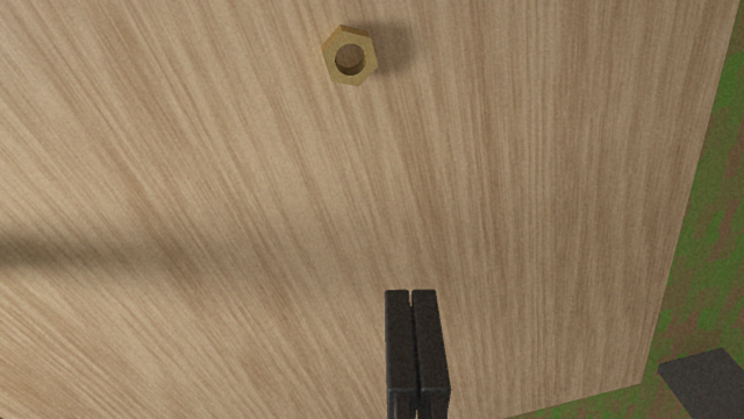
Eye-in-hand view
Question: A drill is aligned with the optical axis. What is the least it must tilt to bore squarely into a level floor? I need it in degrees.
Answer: 37

